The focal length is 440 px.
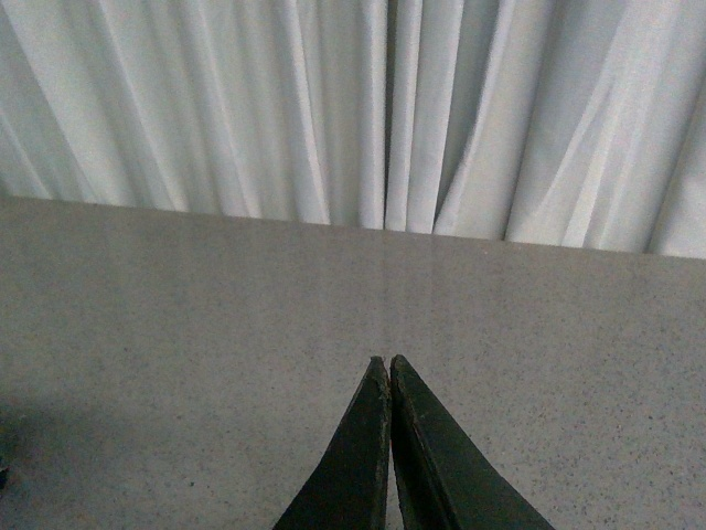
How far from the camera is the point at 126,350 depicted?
0.457 meters

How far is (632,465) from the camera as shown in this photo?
33.1 cm

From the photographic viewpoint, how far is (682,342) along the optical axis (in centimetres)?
44.4

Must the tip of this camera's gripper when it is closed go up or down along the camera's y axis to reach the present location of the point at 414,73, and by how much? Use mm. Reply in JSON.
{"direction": "up", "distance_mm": 259}

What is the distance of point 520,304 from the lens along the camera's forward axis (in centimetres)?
50.8

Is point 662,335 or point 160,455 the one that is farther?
point 662,335

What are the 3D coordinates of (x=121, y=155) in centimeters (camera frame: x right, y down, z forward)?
(-39.1, -19.4, 73.6)

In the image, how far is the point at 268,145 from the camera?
0.666 meters

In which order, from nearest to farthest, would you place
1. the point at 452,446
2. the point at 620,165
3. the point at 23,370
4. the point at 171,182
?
the point at 452,446, the point at 23,370, the point at 620,165, the point at 171,182

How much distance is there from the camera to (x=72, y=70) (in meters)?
0.663

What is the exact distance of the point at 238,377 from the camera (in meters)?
0.422

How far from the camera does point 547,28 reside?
1.559 ft

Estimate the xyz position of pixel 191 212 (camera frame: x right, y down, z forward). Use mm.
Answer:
(-279, -100, 756)

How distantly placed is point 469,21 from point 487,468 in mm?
535

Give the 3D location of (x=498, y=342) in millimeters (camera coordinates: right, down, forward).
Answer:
(149, 75, 453)

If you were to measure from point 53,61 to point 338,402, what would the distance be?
25.99 inches

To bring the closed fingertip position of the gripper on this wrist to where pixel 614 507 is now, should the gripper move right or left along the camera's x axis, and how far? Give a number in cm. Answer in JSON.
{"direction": "right", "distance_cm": 17.5}

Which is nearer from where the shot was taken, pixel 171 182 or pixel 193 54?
pixel 193 54

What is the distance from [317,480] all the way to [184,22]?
658 mm

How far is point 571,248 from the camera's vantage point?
61.1 cm

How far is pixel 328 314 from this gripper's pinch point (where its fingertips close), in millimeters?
404

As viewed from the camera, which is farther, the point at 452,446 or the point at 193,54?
the point at 193,54

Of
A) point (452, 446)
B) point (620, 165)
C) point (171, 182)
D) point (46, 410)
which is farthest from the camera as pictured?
point (171, 182)

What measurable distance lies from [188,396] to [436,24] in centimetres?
46.7

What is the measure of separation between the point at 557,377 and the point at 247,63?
550 millimetres

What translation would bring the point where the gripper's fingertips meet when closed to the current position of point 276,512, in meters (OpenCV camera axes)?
(-0.062, 0.149, 0.208)

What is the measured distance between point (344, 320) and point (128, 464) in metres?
0.244
